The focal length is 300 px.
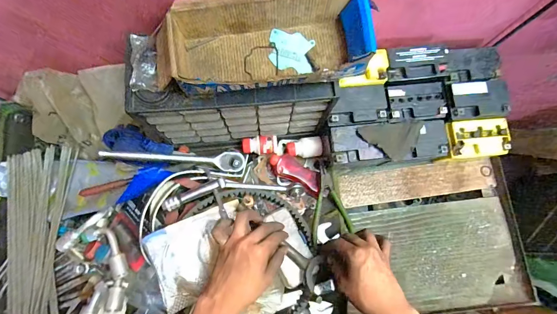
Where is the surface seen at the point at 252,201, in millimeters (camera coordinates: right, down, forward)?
(-48, 83, 557)

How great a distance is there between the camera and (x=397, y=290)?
41.5cm

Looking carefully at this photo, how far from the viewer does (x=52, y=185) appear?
55.2 centimetres

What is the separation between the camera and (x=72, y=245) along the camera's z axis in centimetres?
53.1

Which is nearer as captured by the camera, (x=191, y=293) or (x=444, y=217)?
(x=191, y=293)

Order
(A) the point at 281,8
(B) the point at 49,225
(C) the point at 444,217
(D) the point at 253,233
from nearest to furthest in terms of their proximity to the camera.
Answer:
1. (A) the point at 281,8
2. (D) the point at 253,233
3. (B) the point at 49,225
4. (C) the point at 444,217

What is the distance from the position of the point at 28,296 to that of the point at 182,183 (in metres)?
0.321

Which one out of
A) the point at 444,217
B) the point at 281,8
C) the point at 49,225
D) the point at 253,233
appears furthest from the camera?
the point at 444,217

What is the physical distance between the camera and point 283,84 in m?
0.397

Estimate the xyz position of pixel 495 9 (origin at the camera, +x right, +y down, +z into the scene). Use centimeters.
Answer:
(37.7, -25.7, 51.5)

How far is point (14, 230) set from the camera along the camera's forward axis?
53.6 centimetres

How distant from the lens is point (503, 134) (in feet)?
1.841

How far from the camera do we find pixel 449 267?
58.4 centimetres

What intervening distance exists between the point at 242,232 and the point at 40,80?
1.312 ft

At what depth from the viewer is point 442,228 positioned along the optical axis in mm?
600

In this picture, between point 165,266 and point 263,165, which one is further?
point 263,165

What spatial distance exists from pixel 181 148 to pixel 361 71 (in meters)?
0.361

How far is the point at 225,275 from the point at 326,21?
15.57 inches

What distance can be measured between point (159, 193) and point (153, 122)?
0.411 feet

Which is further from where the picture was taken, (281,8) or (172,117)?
(172,117)

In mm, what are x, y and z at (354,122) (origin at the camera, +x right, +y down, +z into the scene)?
(135, -62, 527)

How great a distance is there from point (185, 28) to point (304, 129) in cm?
27.0

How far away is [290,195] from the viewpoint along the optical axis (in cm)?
56.4
